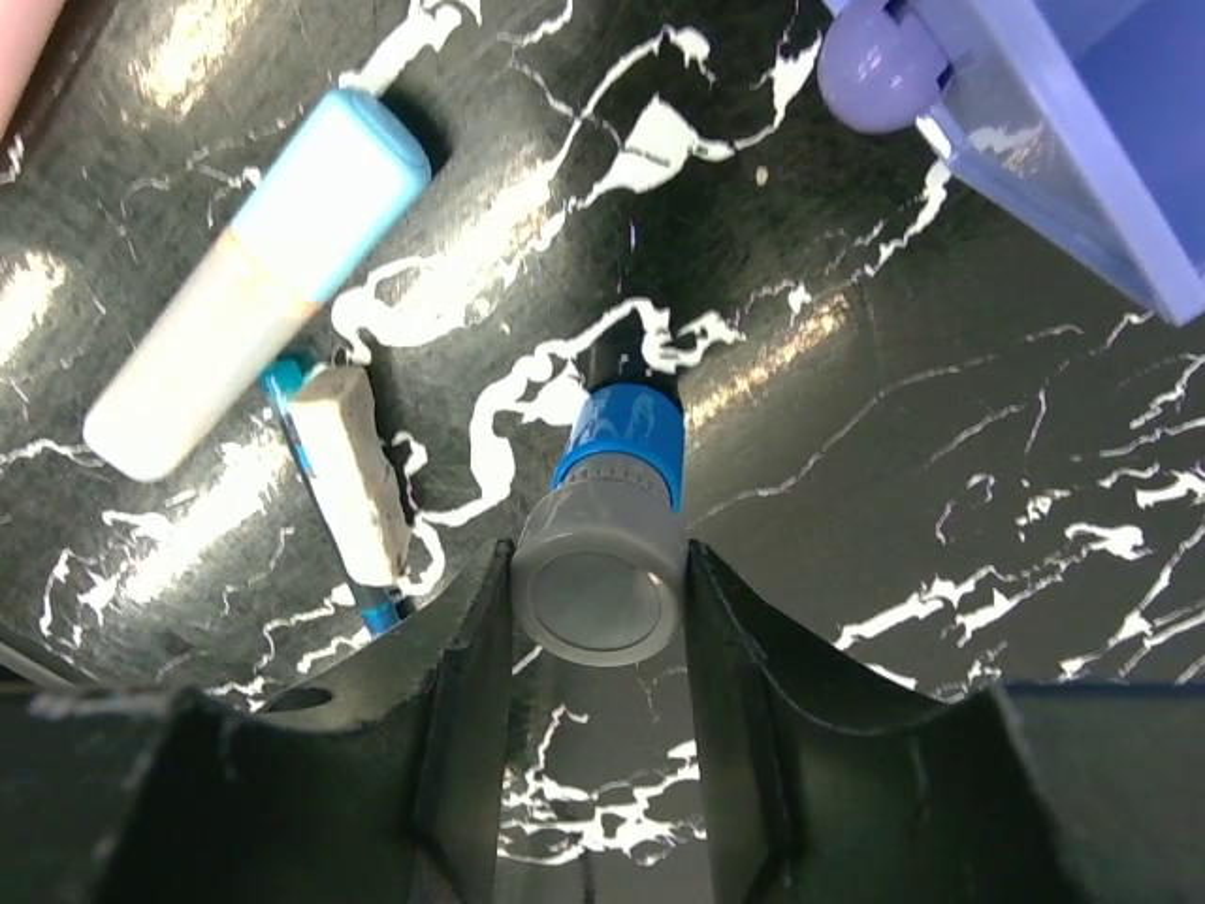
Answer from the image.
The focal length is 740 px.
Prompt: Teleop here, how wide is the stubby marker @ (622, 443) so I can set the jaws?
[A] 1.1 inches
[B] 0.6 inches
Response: A

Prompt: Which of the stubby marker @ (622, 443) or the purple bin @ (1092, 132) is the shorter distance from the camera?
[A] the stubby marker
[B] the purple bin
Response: B

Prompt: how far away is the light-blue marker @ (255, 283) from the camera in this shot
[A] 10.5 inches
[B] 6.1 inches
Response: B

